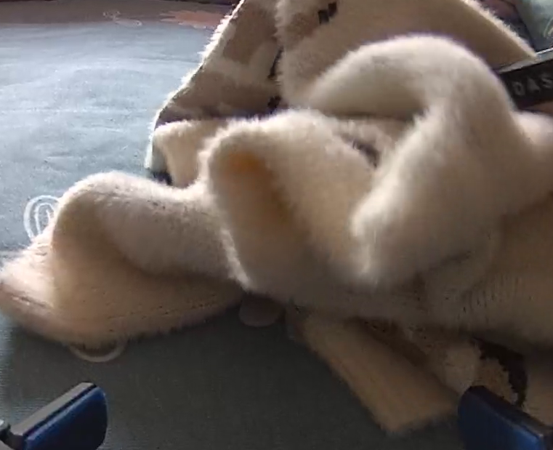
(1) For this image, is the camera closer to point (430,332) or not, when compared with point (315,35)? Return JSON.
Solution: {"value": true}
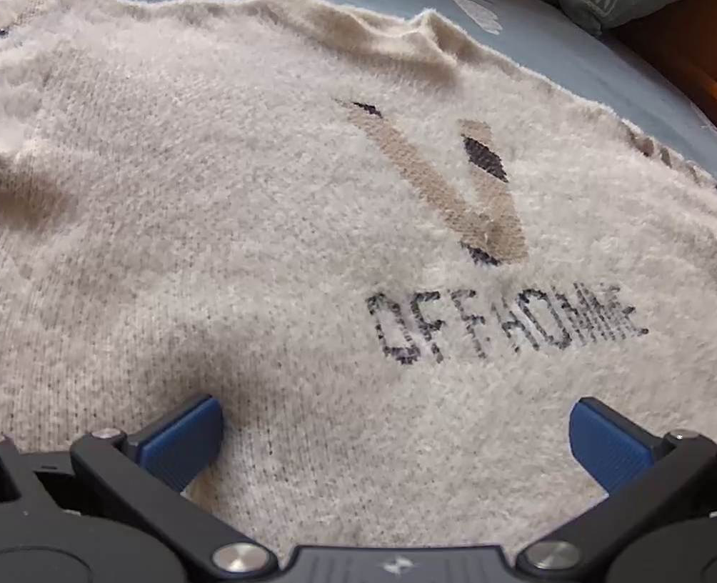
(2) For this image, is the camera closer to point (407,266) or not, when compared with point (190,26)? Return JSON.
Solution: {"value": true}
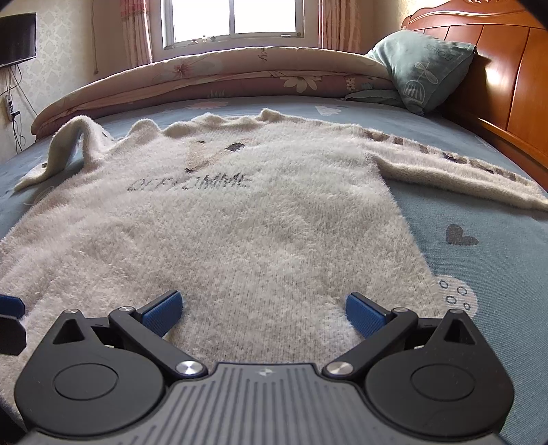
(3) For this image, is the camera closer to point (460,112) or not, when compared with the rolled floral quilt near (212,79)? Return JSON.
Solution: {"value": true}
